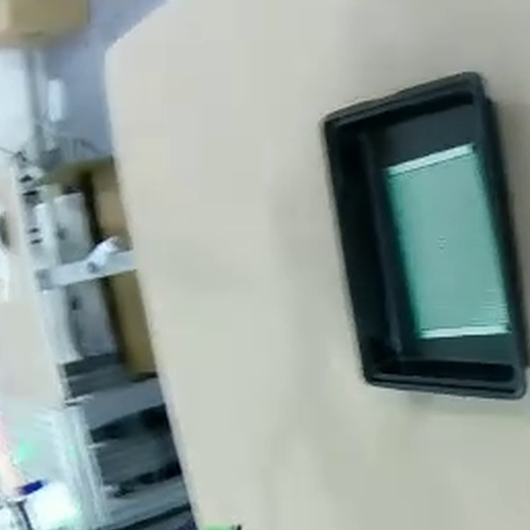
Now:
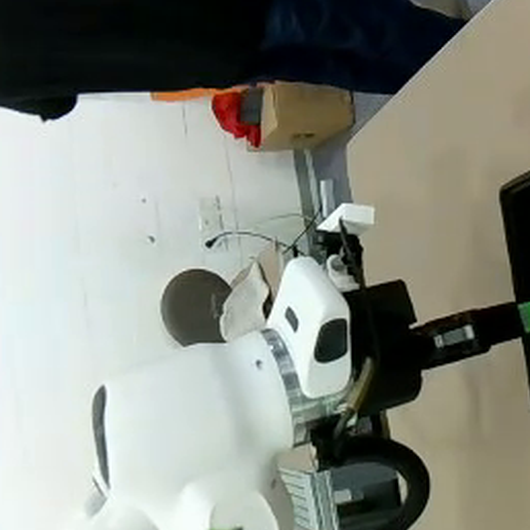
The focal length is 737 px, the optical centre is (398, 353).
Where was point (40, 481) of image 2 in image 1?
out of view
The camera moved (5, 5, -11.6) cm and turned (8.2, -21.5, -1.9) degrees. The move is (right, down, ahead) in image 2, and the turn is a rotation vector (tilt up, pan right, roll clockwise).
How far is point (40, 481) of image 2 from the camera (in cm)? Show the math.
In image 1: out of view, so can't triangulate
Depth by eye ≈ 294.0 cm
